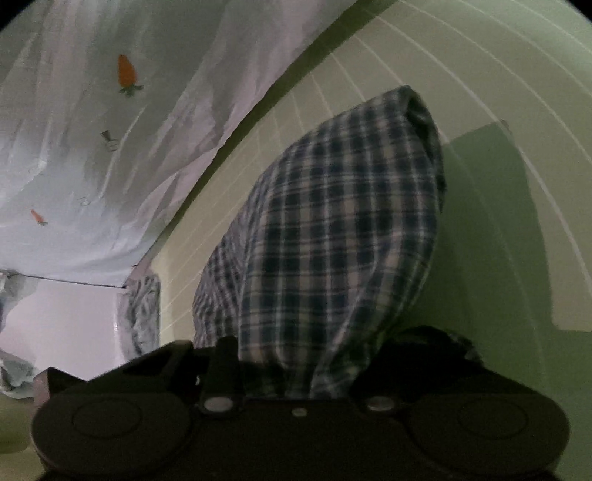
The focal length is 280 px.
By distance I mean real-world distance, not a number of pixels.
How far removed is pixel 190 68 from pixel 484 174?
360 millimetres

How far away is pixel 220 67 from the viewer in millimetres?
296

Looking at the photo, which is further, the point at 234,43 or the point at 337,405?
the point at 234,43

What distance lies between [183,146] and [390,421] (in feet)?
1.528

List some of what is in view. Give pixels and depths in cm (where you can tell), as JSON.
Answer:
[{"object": "crumpled grey cloth", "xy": [142, 314], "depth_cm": 61.6}, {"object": "mat", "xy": [518, 92]}]

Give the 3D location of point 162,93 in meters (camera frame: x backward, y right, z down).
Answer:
(-0.302, -0.195, -0.228)

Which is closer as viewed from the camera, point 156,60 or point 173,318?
point 156,60

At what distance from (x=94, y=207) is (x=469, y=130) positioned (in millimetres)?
617

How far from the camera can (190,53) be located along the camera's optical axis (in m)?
0.263

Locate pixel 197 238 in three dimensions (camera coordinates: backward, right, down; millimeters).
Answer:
(-497, -197, -34)

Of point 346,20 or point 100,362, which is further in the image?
point 100,362

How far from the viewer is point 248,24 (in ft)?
0.816

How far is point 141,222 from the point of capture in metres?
0.536

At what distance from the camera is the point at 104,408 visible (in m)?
0.045

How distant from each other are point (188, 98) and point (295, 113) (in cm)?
17.2

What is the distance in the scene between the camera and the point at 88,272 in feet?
2.173

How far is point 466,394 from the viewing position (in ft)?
0.178

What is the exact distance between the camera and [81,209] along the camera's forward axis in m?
0.436
